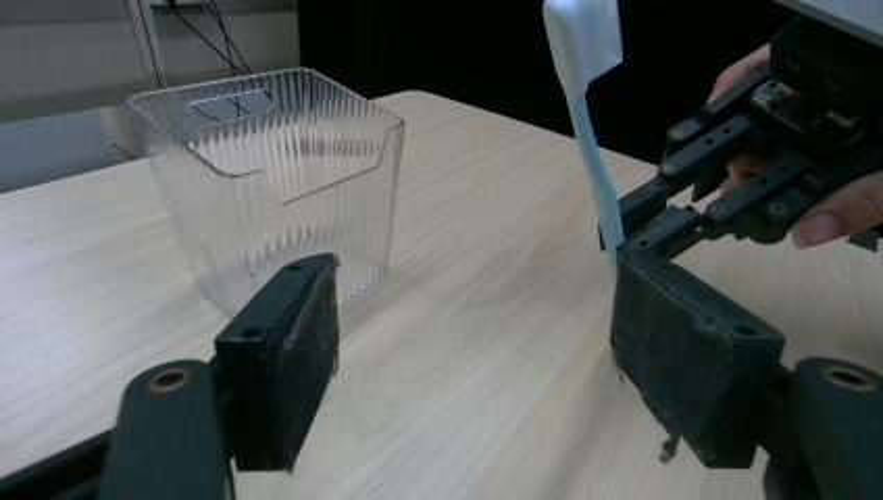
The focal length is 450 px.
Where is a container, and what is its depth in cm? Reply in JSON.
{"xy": [273, 148], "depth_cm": 28.9}
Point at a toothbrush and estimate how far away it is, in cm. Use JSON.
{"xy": [584, 34], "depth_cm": 11.7}
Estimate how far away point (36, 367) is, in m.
0.222
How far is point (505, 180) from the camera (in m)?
0.446
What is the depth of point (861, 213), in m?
0.180
